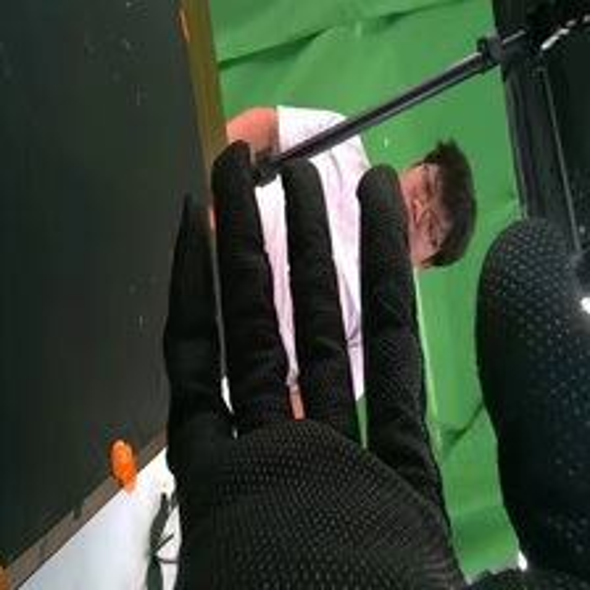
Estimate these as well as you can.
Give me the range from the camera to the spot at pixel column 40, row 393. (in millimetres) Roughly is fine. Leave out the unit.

139

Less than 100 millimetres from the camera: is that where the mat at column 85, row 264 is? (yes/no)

no

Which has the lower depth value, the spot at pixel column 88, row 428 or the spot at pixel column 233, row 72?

spot at pixel column 88, row 428

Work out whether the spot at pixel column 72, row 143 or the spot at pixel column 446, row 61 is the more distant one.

spot at pixel column 446, row 61

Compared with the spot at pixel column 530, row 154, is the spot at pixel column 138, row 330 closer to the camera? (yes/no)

yes

